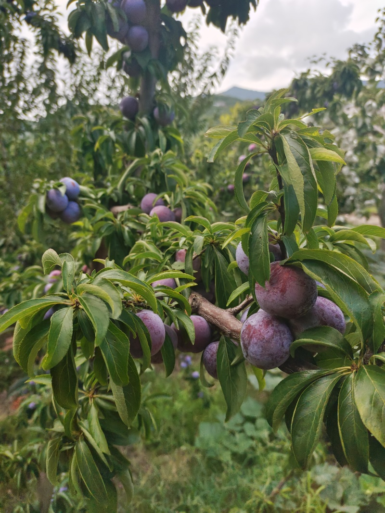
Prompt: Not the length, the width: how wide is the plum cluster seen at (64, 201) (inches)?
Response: My estimate is 2.6 inches.

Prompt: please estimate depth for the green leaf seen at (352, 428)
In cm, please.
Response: 29.9 centimetres, roughly.

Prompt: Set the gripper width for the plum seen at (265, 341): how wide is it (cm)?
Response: Around 4.5 centimetres across.

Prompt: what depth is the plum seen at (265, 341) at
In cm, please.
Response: It's 35.1 centimetres away.

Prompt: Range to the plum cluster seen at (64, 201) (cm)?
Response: 78.2 centimetres, roughly.

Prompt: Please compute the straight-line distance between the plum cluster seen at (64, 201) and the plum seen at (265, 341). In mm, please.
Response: Best guess: 561 millimetres.

